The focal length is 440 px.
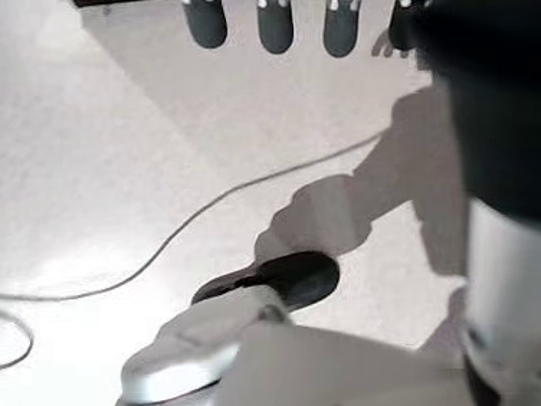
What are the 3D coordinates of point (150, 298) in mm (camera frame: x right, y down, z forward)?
(-166, 132, 637)

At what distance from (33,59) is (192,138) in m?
0.252

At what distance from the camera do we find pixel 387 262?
0.648 m

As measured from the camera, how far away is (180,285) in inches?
25.28

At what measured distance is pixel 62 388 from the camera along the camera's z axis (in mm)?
615

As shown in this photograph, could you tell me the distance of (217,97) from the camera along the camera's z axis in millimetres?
676

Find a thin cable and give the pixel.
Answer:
(69, 297)

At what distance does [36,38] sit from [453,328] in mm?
744

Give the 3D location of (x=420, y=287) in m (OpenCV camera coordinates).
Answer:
(0.222, 0.124, 0.642)

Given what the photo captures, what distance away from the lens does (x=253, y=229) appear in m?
0.654

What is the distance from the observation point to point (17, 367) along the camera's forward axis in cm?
61.8

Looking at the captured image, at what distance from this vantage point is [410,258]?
2.125 feet

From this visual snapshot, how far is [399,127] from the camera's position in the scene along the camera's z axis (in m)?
0.667

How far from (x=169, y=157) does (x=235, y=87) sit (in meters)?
0.146

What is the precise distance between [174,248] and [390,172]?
0.338m
